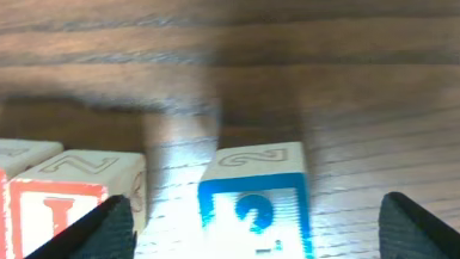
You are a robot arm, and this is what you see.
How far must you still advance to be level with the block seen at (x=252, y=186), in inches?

It's 0.4 inches.

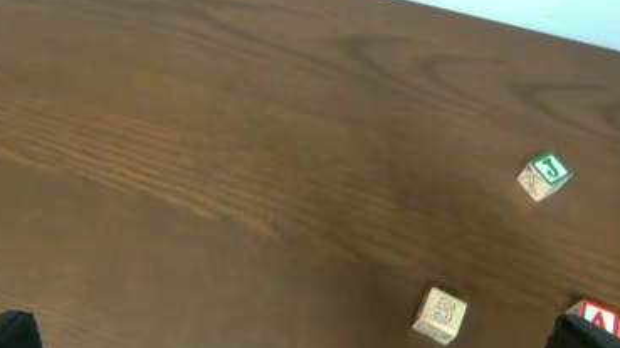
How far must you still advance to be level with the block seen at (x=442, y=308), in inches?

It's 10.2 inches.

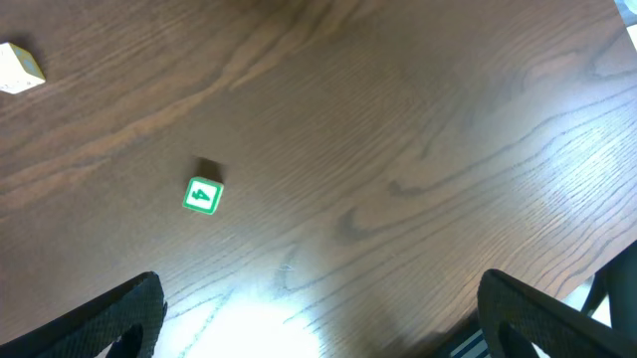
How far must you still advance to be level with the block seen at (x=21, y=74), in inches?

It's 8.5 inches.

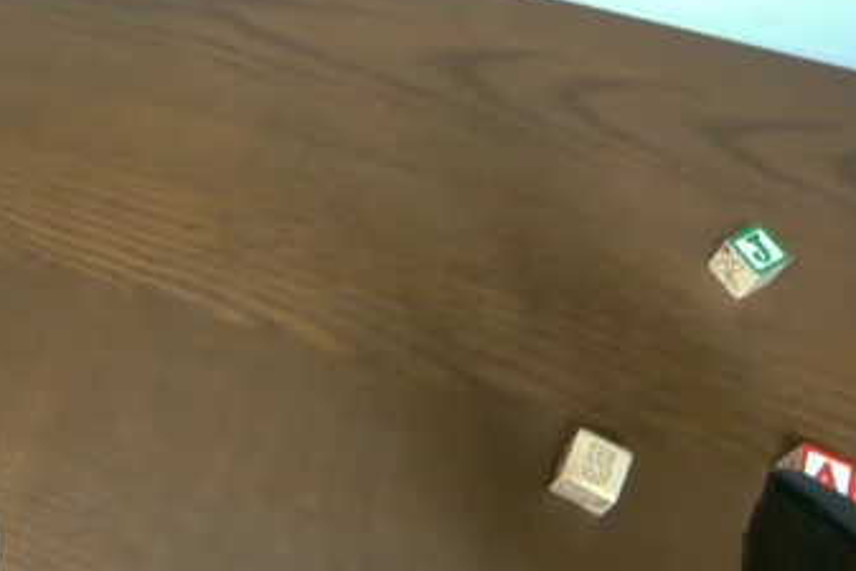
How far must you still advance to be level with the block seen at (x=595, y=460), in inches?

It's 10.2 inches.

